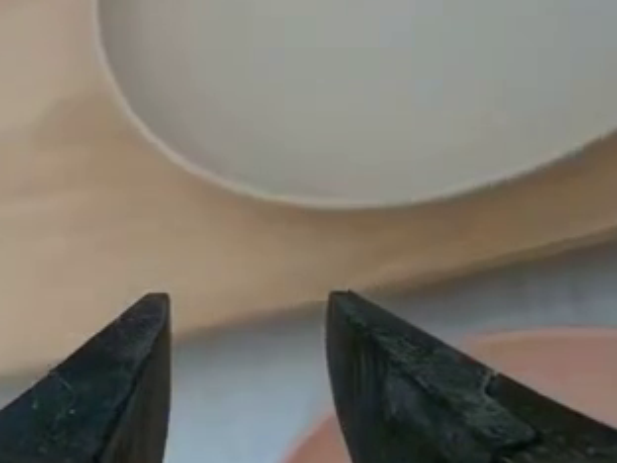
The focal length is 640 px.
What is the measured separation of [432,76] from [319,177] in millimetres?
44

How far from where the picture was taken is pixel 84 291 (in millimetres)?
220

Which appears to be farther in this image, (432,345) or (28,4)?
(28,4)

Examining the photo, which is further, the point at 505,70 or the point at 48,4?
the point at 48,4

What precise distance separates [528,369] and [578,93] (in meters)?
0.076

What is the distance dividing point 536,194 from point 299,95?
0.077 meters

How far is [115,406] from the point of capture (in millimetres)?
66

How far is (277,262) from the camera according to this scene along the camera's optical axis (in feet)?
0.646

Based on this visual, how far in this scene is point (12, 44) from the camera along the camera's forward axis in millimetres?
269

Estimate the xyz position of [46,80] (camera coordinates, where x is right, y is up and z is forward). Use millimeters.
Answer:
(-110, 64, 254)

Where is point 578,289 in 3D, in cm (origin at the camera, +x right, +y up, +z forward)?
(7.9, -1.7, 20.9)

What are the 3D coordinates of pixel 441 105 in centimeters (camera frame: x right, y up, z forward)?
(3.7, 3.6, 19.2)

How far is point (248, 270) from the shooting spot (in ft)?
0.656

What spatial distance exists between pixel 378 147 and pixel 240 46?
0.065 m

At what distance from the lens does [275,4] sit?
0.222 m

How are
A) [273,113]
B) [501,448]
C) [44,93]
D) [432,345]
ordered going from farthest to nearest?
[44,93] → [273,113] → [432,345] → [501,448]

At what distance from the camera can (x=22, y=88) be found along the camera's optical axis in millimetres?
259

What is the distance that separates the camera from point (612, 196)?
0.170 meters

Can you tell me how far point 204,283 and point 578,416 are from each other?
0.147m

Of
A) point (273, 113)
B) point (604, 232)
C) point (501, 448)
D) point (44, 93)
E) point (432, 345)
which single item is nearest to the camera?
point (501, 448)

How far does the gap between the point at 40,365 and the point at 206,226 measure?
0.081 m

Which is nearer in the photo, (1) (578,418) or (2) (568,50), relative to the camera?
(1) (578,418)

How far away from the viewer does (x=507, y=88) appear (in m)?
0.187
